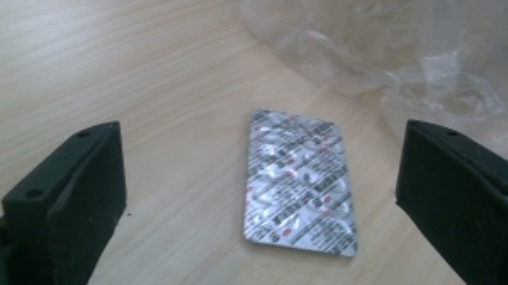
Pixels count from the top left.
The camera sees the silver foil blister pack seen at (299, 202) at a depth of 18.9 cm.
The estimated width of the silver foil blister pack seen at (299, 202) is 5.5 cm.
